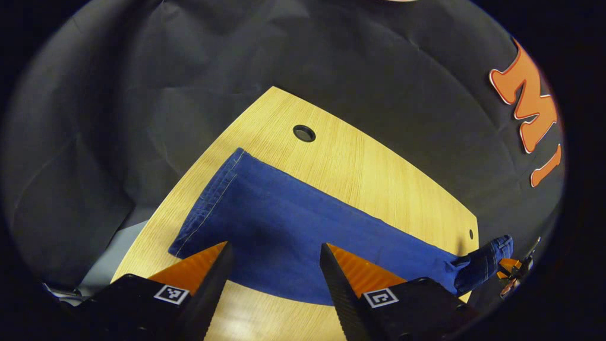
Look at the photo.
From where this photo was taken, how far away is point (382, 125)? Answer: Approximately 45.9 centimeters.
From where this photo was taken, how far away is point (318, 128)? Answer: Approximately 43.7 centimeters.
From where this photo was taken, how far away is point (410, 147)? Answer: Approximately 48.3 centimeters.
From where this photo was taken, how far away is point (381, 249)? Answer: Approximately 30.5 centimeters.
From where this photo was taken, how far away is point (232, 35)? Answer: Approximately 31.9 centimeters.
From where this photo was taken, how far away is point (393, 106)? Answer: Approximately 39.4 centimeters.
